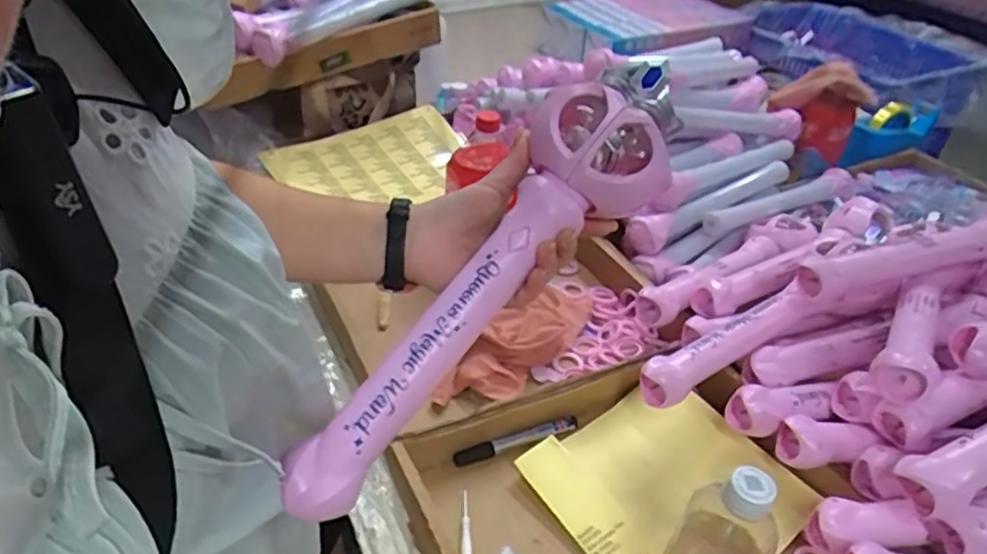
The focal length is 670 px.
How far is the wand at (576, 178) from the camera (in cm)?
43.3
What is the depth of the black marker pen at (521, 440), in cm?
68.5
